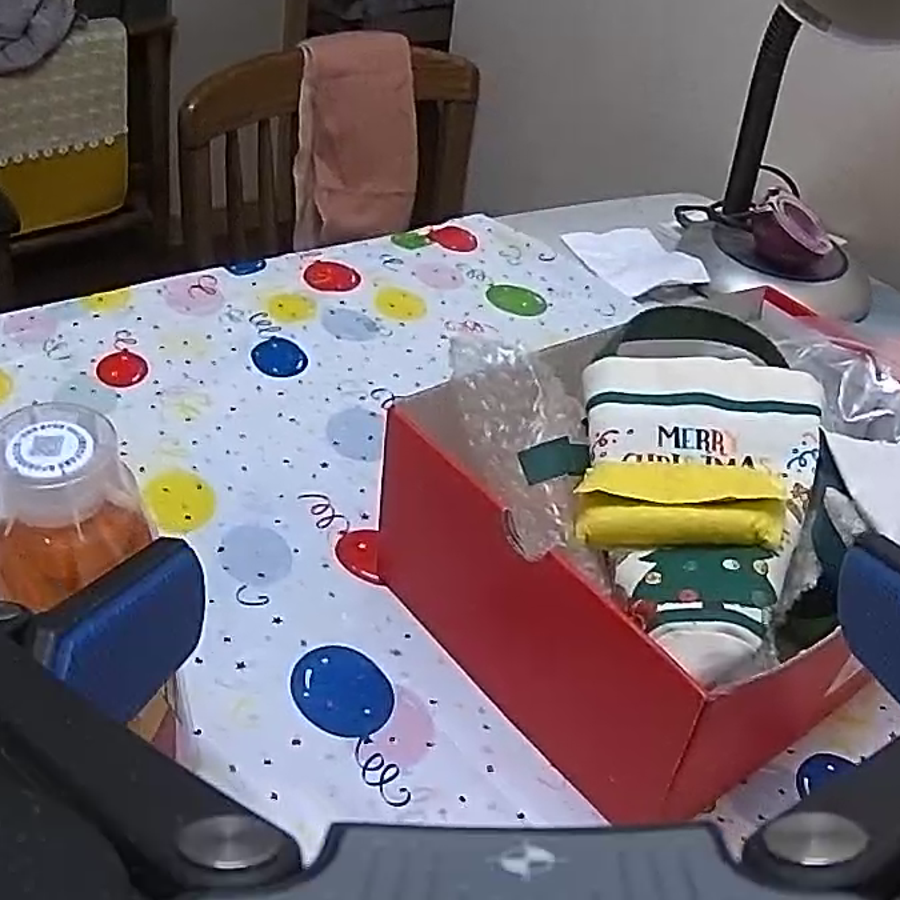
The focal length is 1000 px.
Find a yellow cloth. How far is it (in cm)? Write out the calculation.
Pixel: (626, 500)
Edges: (579, 504), (785, 506)
Apparent size = √((785 - 579)² + (506 - 504)²) = 206 px
Real size ≈ 8.5 cm
Distance = focal length · real size / apparent size = 1000 · 8.5 / 206 = 41.3 cm
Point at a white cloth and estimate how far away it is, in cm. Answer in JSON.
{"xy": [626, 259], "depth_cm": 83.3}
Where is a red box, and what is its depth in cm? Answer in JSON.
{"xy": [559, 656], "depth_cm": 37.6}
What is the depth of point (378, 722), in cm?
40.7
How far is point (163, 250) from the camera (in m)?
2.114
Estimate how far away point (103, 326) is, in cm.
64.2
